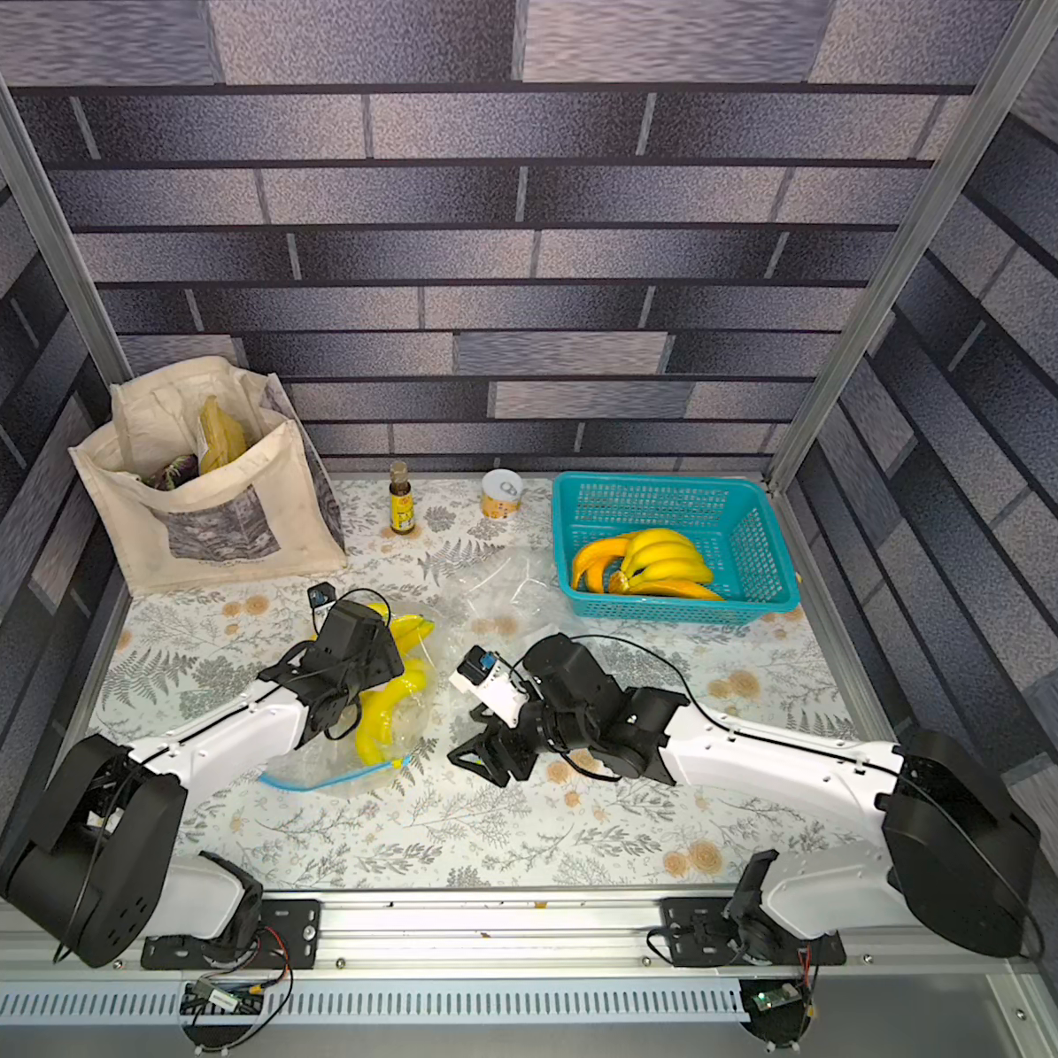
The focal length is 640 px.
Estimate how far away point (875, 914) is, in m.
0.54
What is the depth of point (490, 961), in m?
0.75
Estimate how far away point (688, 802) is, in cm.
85.7
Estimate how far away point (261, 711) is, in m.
0.59
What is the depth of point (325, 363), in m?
1.09
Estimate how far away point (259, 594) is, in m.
1.07
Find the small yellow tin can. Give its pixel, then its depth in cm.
(500, 492), 114.2 cm
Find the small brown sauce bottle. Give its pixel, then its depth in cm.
(403, 505), 109.2 cm
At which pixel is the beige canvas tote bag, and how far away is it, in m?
(270, 509), 0.938 m
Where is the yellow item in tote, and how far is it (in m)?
(225, 438), 0.959 m
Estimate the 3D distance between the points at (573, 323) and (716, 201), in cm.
25.3
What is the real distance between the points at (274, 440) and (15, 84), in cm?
51.1
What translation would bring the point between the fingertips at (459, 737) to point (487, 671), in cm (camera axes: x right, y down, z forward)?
2.8, -10.1, -8.7
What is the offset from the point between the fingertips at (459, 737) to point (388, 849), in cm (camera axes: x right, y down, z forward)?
-9.1, 14.8, 1.9
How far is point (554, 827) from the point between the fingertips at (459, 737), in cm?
18.2
